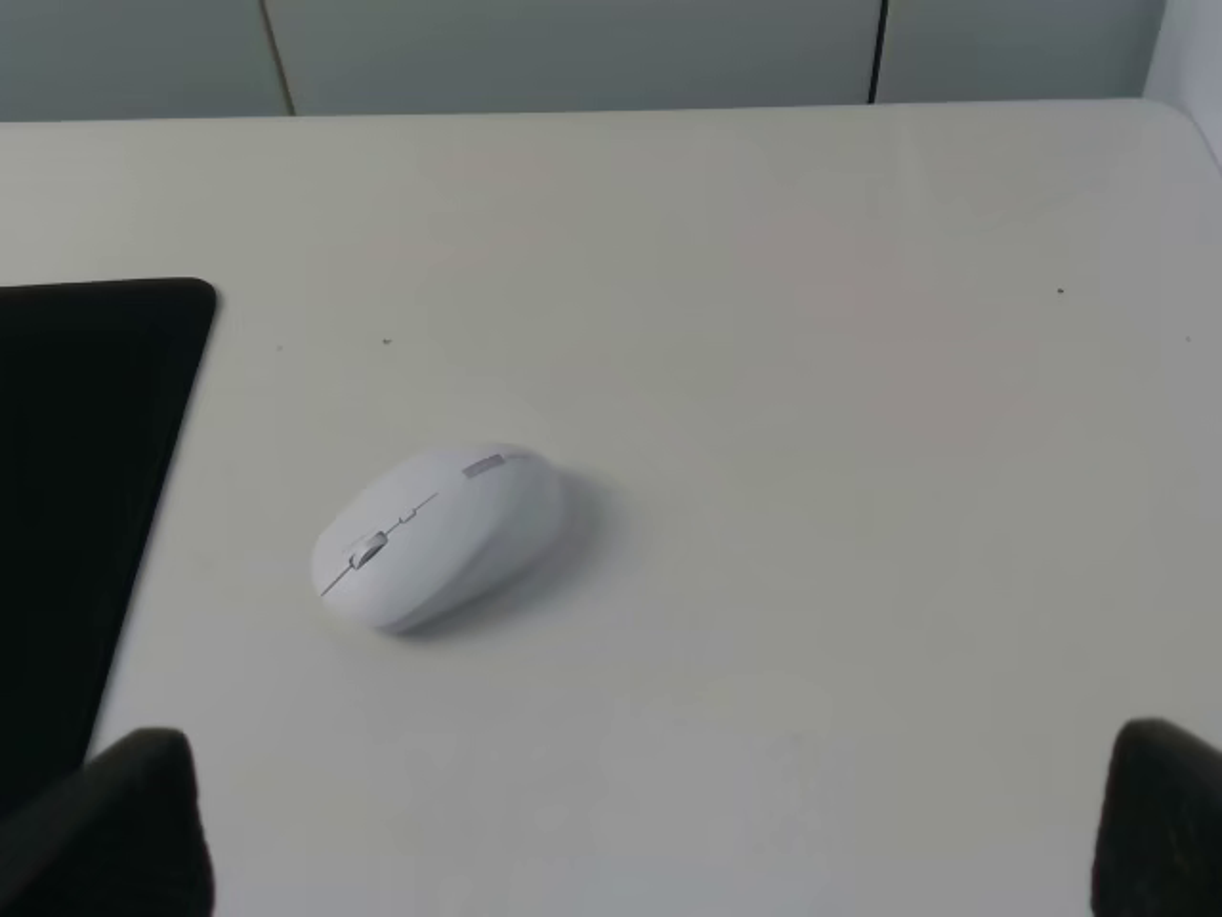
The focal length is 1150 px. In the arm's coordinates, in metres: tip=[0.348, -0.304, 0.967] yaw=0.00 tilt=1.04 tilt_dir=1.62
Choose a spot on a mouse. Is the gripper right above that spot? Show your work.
Mouse: pixel (455, 520)
Spot straight below the gripper: below the picture
Gap right in the picture ~ -0.077 m
Gap up in the picture ~ 0.190 m
Picture right, in the arm's axes = (cos(yaw), sin(yaw)) = (cos(0.00), sin(0.00)) = (1.000, 0.000)
Picture up, in the arm's axes = (-sin(yaw), cos(yaw)) = (0.000, 1.000)
Move = gap right * picture right + gap up * picture up = -0.077 * (1.000, 0.000) + 0.190 * (0.000, 1.000) = (-0.077, 0.190) m
New position = tip + move = (0.348, -0.304) + (-0.077, 0.190) = (0.271, -0.114) m
Length of the move = sqrt((-0.077)**2 + 0.190**2) = 0.205 m
Lined up (within 0.02 m)? 0.205 >= 0.02, so no
